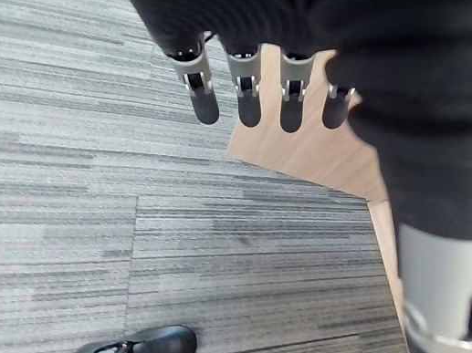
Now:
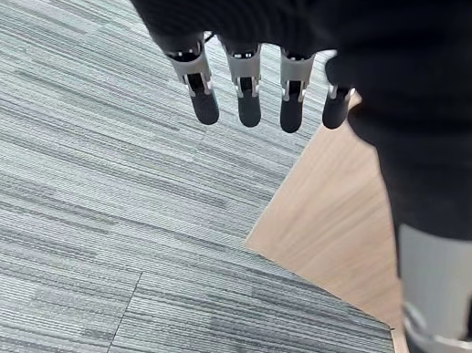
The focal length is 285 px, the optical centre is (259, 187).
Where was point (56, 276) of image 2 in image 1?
[57, 215]
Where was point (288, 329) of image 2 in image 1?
[280, 218]
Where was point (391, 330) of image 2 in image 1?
[367, 202]
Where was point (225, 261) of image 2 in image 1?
[212, 173]
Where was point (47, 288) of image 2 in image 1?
[54, 226]
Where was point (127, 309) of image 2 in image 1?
[135, 229]
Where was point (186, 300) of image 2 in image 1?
[186, 212]
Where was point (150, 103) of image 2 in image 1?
[84, 16]
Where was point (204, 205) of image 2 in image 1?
[177, 124]
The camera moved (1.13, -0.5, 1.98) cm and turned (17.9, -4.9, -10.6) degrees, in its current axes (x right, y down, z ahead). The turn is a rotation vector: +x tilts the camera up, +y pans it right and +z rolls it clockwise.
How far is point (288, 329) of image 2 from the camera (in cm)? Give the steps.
Same point in image 1: (280, 218)
Lens distortion: small
Corrected for the turn = (280, 218) rotated by (-17.9, 4.9, 10.6) degrees = (292, 321)
Shift in y = 321 - 329 = -8 px, too small to triangulate
Depth: about 51.5 cm
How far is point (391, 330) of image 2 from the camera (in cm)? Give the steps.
Same point in image 1: (367, 202)
Lens distortion: small
Corrected for the turn = (367, 202) rotated by (-17.9, 4.9, 10.6) degrees = (392, 323)
Shift in y = 323 - 330 = -7 px, too small to triangulate
Depth: about 60.6 cm
